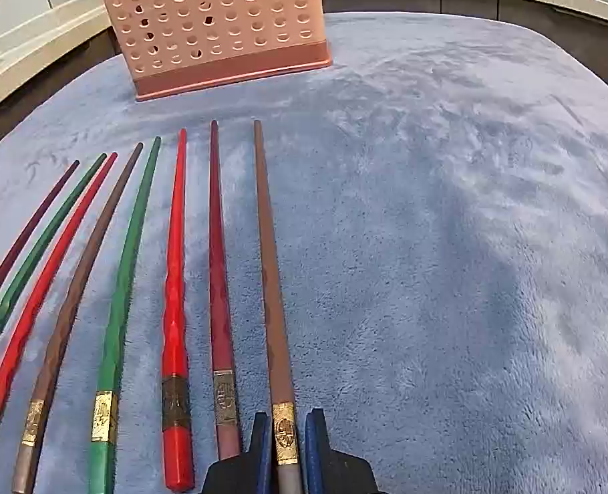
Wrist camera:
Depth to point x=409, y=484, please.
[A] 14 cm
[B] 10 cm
B
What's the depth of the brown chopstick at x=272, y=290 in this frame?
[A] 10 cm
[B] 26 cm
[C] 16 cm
C
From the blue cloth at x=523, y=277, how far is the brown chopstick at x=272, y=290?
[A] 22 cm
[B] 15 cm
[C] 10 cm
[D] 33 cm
C
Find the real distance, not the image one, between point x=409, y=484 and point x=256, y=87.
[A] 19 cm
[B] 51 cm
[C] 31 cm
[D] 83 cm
C
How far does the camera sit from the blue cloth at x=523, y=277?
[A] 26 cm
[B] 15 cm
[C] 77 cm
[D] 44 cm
B
